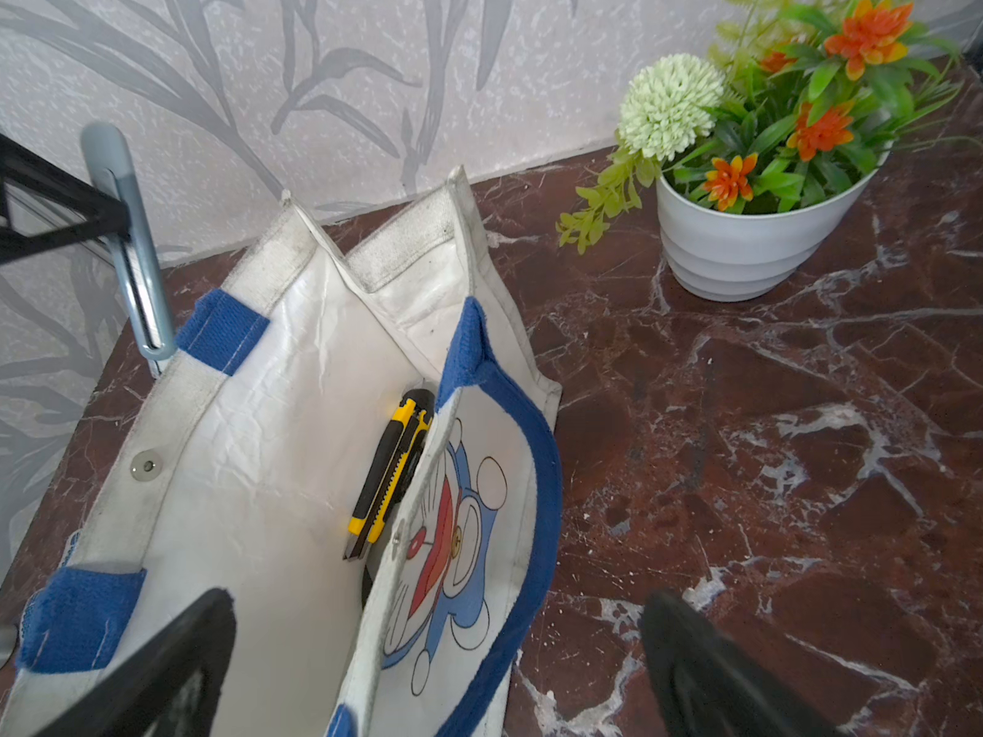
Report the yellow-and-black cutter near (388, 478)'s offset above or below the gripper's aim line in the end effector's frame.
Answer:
down by 159 millimetres
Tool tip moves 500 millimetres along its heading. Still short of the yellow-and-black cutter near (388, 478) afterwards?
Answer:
no
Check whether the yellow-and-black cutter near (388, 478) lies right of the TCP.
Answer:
no
